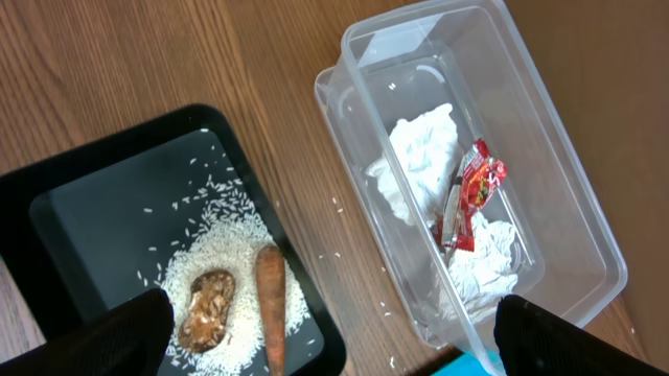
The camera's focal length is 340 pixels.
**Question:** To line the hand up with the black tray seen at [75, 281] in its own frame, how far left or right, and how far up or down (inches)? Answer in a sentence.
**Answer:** Shift 8.4 inches left and 4.7 inches down.

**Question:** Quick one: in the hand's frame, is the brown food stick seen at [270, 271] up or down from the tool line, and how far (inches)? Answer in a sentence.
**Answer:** Move 4.8 inches down.

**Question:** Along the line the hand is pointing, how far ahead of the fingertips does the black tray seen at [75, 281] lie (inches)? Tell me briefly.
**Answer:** 5.7 inches ahead.

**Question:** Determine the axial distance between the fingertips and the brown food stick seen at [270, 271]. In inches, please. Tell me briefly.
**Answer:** 6.4 inches from the fingertips.

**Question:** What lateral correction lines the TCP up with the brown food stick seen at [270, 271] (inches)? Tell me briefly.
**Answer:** About 2.2 inches left, I think.

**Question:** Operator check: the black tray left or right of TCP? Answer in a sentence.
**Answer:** That's left.

